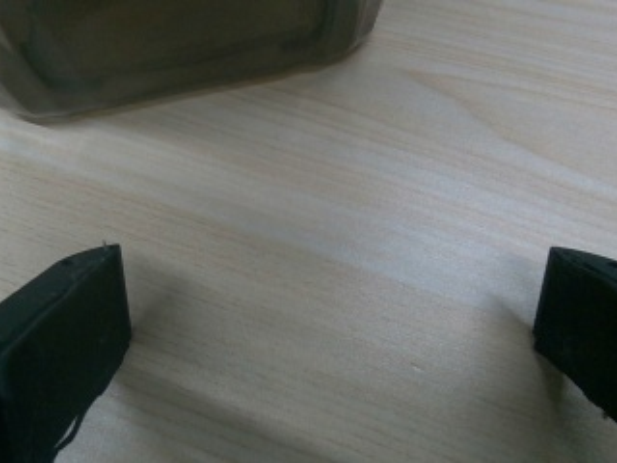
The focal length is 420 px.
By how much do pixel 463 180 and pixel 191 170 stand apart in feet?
0.250

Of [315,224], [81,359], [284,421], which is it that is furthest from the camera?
[315,224]

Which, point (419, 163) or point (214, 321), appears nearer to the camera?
point (214, 321)

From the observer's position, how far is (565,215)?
0.115 meters

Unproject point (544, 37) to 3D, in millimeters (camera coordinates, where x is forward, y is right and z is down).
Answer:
(146, 81, -66)

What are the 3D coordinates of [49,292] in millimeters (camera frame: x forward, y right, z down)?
(62, -40, 9)

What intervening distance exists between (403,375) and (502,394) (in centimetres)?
2.2

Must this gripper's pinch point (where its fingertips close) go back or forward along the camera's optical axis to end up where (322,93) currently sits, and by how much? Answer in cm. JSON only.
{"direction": "forward", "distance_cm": 1.9}

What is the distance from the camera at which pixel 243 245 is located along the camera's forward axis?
0.107 metres

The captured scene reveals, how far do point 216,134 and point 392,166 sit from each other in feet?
0.170

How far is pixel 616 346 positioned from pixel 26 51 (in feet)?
0.441

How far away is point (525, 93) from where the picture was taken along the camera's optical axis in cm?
13.4

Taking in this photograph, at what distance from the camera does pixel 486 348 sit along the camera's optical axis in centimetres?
9.8

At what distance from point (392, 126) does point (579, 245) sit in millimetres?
59

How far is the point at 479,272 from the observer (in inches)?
4.19

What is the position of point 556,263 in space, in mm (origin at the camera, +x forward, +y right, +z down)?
(80, 46, 6)

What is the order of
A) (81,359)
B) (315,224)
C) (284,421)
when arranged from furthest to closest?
(315,224)
(284,421)
(81,359)

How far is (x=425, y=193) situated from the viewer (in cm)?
11.6

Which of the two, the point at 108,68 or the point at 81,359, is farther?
the point at 108,68

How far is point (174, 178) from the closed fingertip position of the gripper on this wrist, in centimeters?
4.7

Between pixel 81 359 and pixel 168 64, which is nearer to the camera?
pixel 81 359

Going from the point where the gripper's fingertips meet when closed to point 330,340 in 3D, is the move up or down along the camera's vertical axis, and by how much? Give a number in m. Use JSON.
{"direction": "down", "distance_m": 0.019}

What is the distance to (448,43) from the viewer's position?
143mm

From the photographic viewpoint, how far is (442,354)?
0.319 feet

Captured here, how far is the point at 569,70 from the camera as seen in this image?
0.455 ft

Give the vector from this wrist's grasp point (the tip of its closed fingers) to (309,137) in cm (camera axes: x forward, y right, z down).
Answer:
(1.1, -0.4, -3.4)

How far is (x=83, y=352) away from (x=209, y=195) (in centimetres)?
5.7
